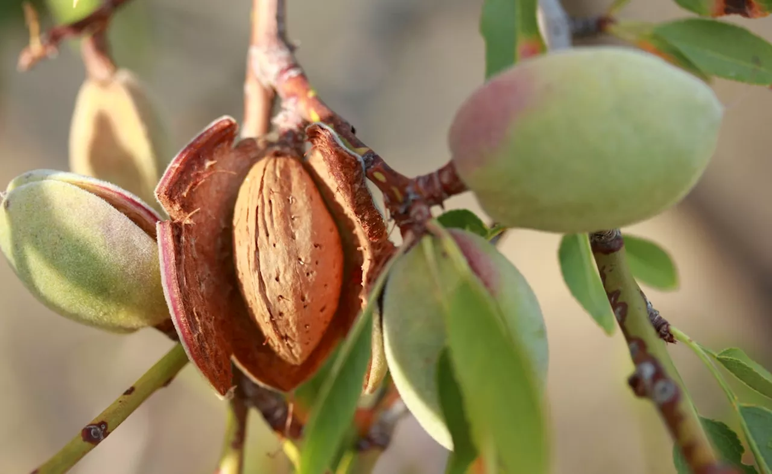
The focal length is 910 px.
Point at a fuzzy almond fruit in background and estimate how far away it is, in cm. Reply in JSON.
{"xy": [585, 138], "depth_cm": 13.6}
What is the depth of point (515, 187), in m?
0.140
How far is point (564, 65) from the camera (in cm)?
14.1
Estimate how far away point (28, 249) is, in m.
0.181
